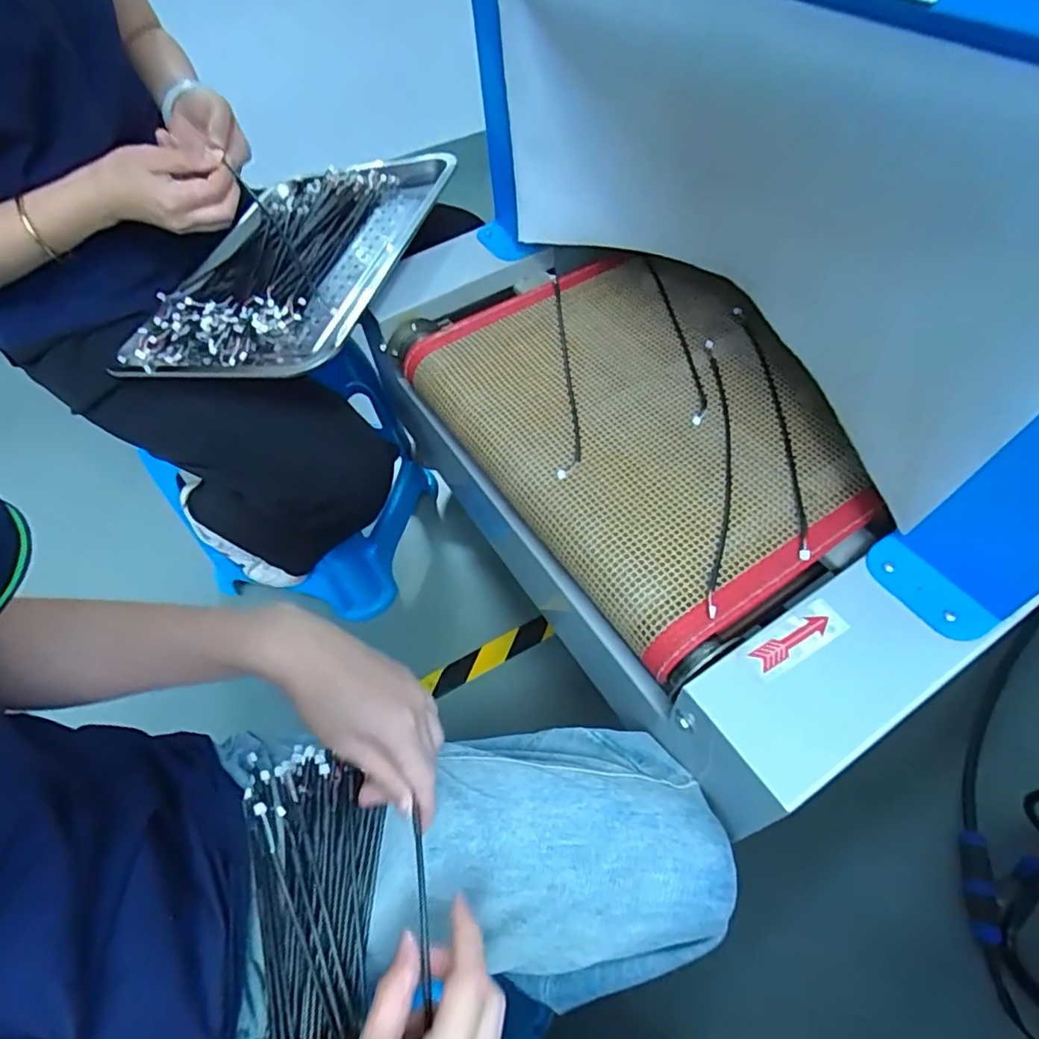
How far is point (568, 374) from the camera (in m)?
0.557
